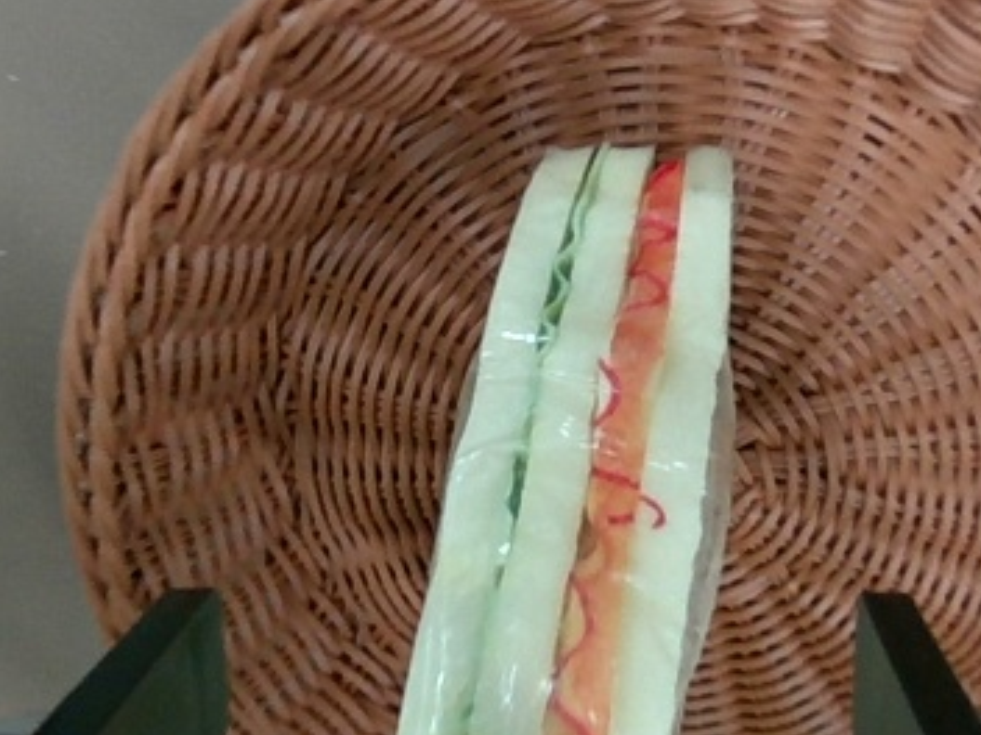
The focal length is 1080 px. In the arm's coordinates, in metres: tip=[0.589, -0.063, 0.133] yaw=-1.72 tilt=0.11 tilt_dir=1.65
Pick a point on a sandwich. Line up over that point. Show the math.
Sandwich: pixel (575, 510)
Where the gripper would land: (586, 498)
Error right in the image: about -0.003 m
Error up in the image: about -0.002 m
Image right, in the arm's axes = (cos(yaw), sin(yaw)) = (cos(-1.72), sin(-1.72)) = (-0.149, -0.989)
Image up, in the arm's axes = (-sin(yaw), cos(yaw)) = (0.989, -0.149)
Move = error right * image right + error up * image up = -0.003 * (-0.149, -0.989) + (-0.002) * (0.989, -0.149) = (-0.002, 0.003) m
New position = tip + move = (0.589, -0.063) + (-0.002, 0.003) = (0.587, -0.060) m
Length of the move = sqrt((-0.002)^2 + 0.003^2) = 0.004 m
Already lined up (within 0.02 m)? 0.004 < 0.02, so yes
